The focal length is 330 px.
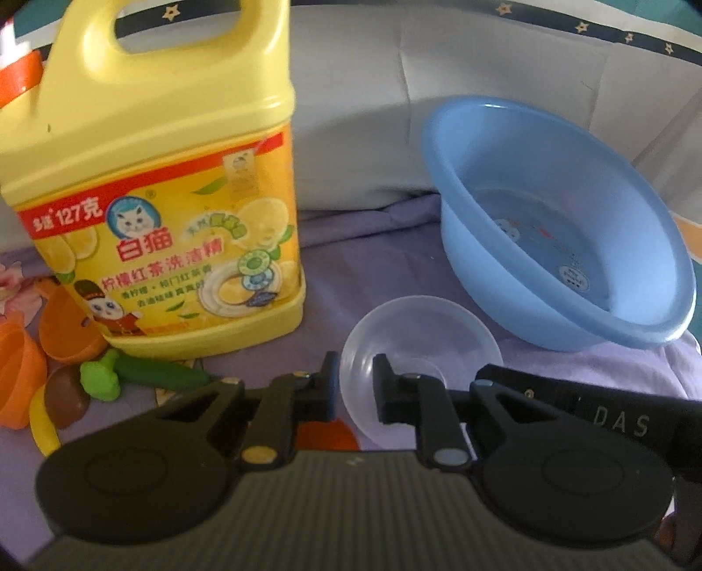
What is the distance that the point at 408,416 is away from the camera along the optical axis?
0.319 feet

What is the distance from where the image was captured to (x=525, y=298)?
178 millimetres

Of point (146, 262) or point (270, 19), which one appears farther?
point (146, 262)

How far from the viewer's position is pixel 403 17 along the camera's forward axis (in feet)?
0.658

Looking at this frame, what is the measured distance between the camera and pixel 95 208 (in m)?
0.100

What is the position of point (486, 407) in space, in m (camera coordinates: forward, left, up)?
(0.079, -0.036, -0.034)

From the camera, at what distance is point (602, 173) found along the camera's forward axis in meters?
0.265

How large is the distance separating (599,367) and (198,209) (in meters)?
0.306

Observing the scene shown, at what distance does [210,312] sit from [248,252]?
0.046m

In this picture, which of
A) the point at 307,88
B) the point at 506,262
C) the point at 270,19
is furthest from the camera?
the point at 307,88

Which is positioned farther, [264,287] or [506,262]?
[264,287]

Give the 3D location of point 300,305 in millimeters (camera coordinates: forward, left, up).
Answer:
(212, 35, -15)

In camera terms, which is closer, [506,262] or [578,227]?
[506,262]

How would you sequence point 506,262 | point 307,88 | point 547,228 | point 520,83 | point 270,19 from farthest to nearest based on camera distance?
point 547,228 → point 520,83 → point 307,88 → point 506,262 → point 270,19

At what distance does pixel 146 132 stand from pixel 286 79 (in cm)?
5.6

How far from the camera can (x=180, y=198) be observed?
4.48 inches

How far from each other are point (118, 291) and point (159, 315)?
2.9 centimetres

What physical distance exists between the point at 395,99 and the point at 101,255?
0.256 metres

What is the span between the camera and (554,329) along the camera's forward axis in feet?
0.610

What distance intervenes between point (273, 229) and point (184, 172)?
5.3 cm

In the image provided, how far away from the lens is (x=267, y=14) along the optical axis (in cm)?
8.3

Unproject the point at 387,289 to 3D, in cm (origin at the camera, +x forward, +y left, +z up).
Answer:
(25.5, -2.6, -0.5)

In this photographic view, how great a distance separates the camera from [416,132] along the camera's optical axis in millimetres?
274
